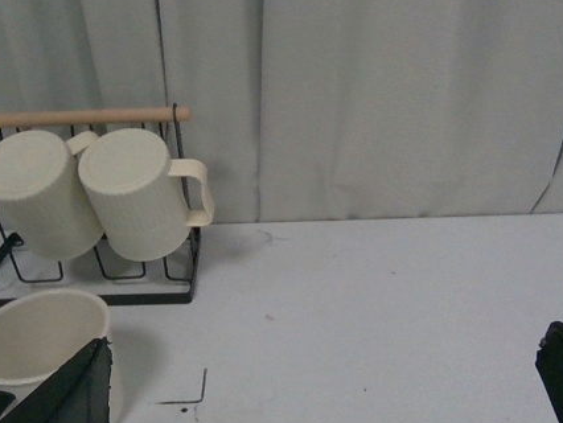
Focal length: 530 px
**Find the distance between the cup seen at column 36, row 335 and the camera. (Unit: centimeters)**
I'd say 39 cm.

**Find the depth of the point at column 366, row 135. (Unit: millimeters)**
I'd estimate 561 mm.

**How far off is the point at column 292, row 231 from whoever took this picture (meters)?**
Somewhere near 0.62 m.

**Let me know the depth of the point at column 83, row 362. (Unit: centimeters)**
9 cm from the camera.

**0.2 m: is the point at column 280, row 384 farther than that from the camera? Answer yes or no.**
yes

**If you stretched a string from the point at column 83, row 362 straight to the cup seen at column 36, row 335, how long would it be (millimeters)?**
Around 345 mm.

